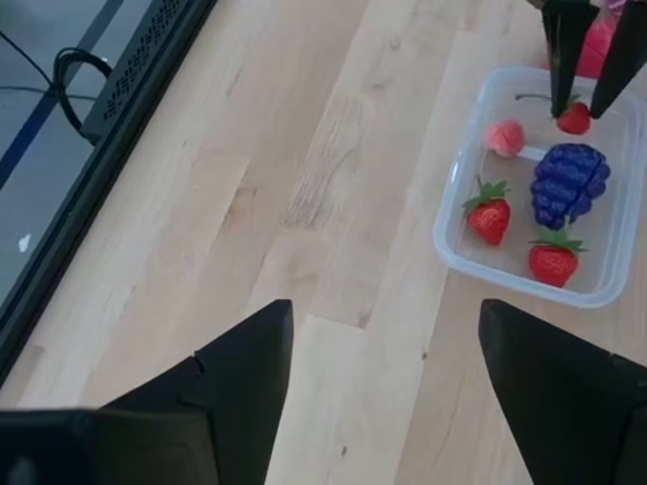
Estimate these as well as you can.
Question: If the photo is revealed on screen with an upward wipe, which of the small pink fruit seen at <503, 139> or the red strawberry-like fruit seen at <554, 262> shows up first?
(A) the small pink fruit
(B) the red strawberry-like fruit
Answer: (B) the red strawberry-like fruit

Question: Suppose a haze effect is added that grows stronger toward the bottom of the picture; which of the red toy strawberry seen at <576, 119> or the red strawberry-like fruit seen at <554, 262> looks hazier?
(A) the red toy strawberry
(B) the red strawberry-like fruit
Answer: (B) the red strawberry-like fruit

